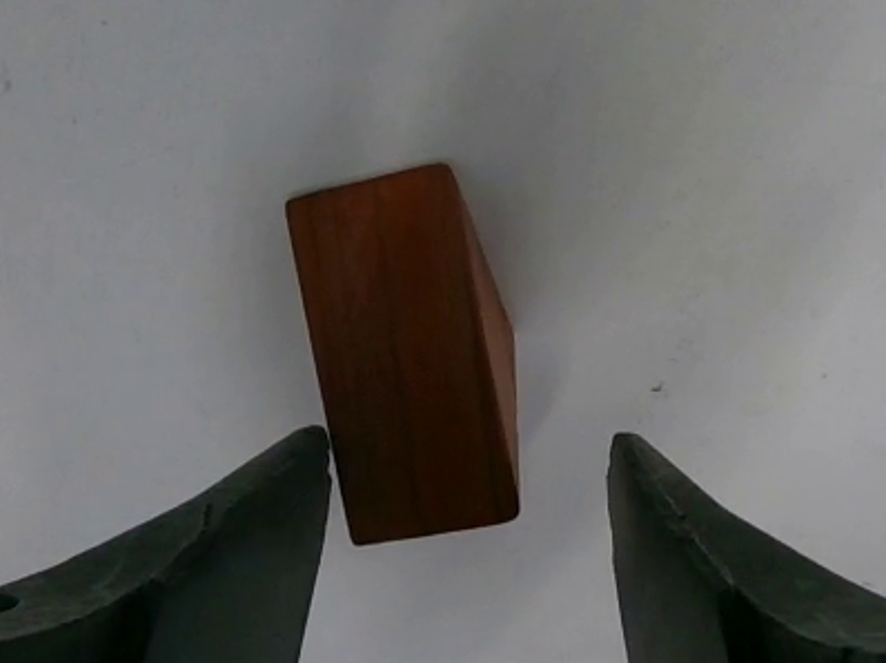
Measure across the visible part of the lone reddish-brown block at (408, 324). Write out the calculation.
Actual span ~ 5.9 cm
Edges: (379, 176), (450, 529)
Span in pixels = sqrt((450 - 379)**2 + (529 - 176)**2) = 360 px
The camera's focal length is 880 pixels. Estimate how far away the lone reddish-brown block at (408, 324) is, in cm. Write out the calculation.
Depth = focal length * actual span / span in pixels = 880 * 5.9 / 360 = 14.4 cm
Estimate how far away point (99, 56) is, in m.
0.131
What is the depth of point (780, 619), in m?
0.068
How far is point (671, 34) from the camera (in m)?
0.127
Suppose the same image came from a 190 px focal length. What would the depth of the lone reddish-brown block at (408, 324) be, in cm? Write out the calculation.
Depth = focal length * actual span / span in pixels = 190 * 5.9 / 360 = 3.1 cm
